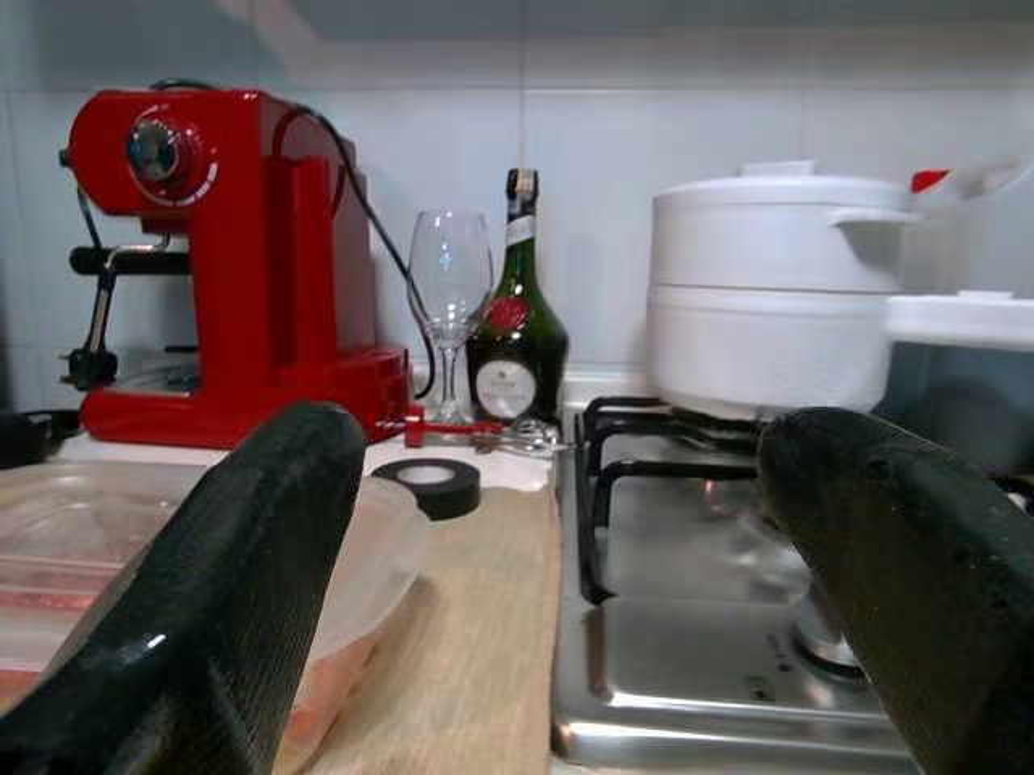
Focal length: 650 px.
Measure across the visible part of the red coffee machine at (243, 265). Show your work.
Actual span: about 25.8 cm
Endpoints: (79, 272), (371, 261)
Span in pixels = sqrt((371 - 79)^2 + (272 - 261)^2) = 292 px
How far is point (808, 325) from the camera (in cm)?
42.5
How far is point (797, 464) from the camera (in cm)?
9.2
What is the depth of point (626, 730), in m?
0.20
